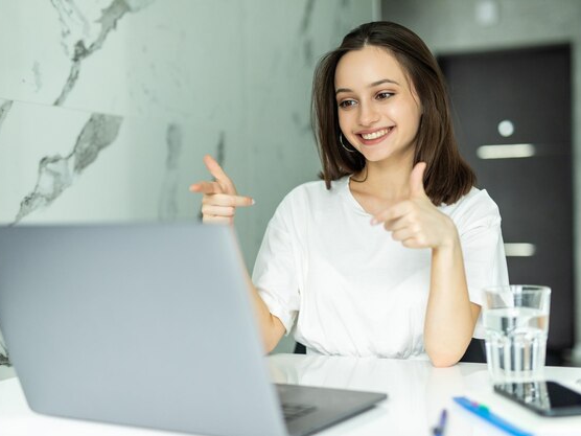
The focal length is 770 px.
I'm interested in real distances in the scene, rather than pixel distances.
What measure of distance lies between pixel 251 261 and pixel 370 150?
1.09 meters

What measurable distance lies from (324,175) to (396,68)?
0.33 meters

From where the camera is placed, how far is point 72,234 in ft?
2.50

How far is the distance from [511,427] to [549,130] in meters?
3.86

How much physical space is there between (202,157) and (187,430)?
5.36ft

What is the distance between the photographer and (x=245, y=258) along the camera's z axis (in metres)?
2.68

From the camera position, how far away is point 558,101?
14.4ft

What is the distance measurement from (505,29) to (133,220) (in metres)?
3.12

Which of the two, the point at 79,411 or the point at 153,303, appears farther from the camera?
the point at 79,411

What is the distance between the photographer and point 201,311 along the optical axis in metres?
0.71

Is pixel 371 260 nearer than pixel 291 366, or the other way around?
pixel 291 366

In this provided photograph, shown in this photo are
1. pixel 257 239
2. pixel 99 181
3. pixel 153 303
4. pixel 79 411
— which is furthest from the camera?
pixel 257 239

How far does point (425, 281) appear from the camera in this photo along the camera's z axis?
1.62 m

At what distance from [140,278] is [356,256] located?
1.03 metres

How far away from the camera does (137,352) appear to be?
2.57 ft

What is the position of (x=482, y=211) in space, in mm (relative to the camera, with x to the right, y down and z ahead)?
(415, -14, 1664)

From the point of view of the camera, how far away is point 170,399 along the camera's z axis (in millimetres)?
792

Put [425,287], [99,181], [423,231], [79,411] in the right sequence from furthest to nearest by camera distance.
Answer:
[99,181]
[425,287]
[423,231]
[79,411]

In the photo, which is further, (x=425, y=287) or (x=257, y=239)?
(x=257, y=239)

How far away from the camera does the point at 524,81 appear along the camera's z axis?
442cm

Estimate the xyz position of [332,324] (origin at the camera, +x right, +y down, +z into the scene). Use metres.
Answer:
(0.09, 0.23, 1.68)

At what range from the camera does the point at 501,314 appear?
3.47 ft

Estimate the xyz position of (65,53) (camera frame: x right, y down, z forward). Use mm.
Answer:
(-524, -382, 1796)
